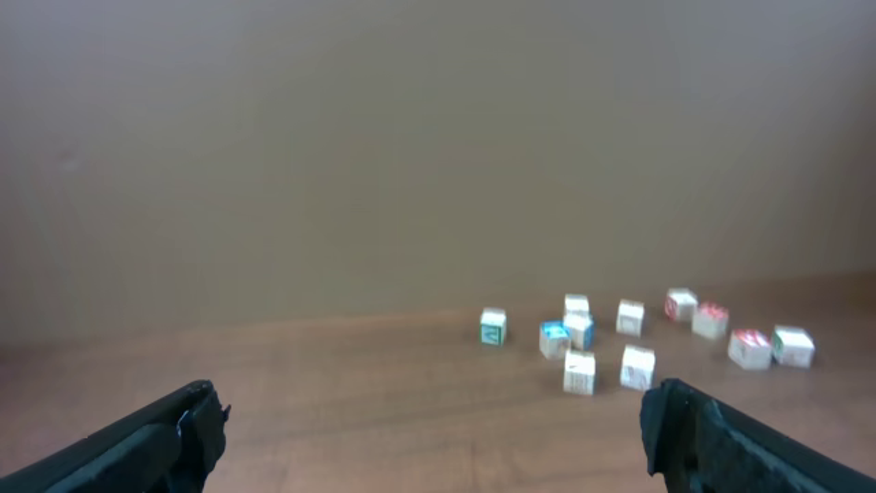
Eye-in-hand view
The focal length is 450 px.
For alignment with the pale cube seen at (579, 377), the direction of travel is right.
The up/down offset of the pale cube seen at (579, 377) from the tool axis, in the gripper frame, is 25.8 centimeters down.
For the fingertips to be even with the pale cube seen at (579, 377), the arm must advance 29.1 centimeters.
